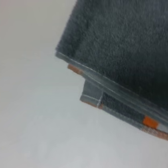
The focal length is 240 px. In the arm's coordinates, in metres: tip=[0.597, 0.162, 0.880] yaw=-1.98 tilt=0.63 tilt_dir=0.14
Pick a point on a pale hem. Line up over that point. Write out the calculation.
Pale hem: pixel (117, 90)
Spot straight below the gripper: (124, 143)
Error right in the image ≈ 0.006 m, after correcting for the viewing angle (in raw pixels, the point is left of the landing spot)
Error up in the image ≈ 0.042 m
Image right, in the arm's axes = (cos(yaw), sin(yaw)) = (cos(-1.98), sin(-1.98)) = (-0.398, -0.917)
Image up, in the arm's axes = (-sin(yaw), cos(yaw)) = (0.917, -0.398)
Move = error right * image right + error up * image up = 0.006 * (-0.398, -0.917) + 0.042 * (0.917, -0.398) = (0.036, -0.022) m
Goal = tip + move = (0.597, 0.162) + (0.036, -0.022) = (0.633, 0.140) m
Distance to move = sqrt(0.036^2 + (-0.022)^2) = 0.042 m
Lined up before moving (within 0.02 m)? 0.042 >= 0.02, so no
